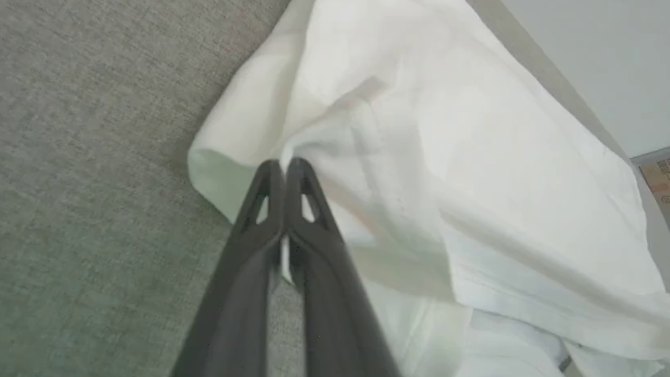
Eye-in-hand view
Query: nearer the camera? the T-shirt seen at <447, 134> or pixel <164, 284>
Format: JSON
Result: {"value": "pixel <164, 284>"}
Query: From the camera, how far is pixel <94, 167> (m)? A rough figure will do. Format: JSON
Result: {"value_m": 0.10}
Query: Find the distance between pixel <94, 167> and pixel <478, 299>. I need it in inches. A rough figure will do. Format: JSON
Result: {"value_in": 7}
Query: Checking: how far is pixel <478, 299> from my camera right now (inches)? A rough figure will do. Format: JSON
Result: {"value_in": 8}
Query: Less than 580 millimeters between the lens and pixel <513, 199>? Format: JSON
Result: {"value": true}
